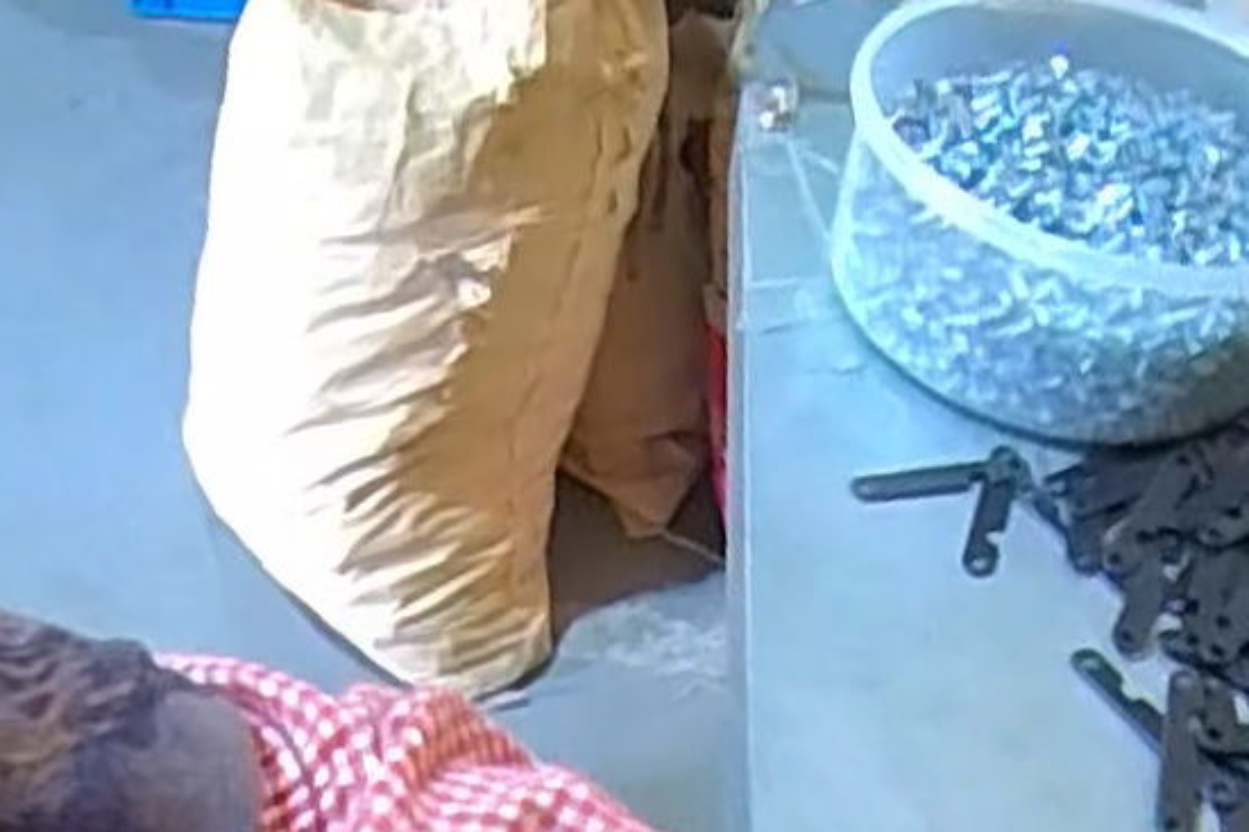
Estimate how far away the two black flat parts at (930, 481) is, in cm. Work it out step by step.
Edges: (850, 488), (1032, 488)
Physical size: about 5.0 cm
Size in pixels = 1032 - 850 = 182 px
Focal length: about 1690 px
Distance from the camera = focal length * physical size / size in pixels = 1690 * 5.0 / 182 = 46.4 cm
